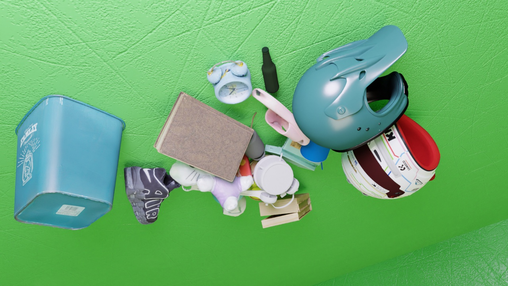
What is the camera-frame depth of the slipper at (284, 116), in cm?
89.1
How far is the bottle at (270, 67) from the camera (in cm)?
79.7
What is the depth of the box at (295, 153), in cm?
109.8
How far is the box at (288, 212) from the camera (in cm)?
123.9
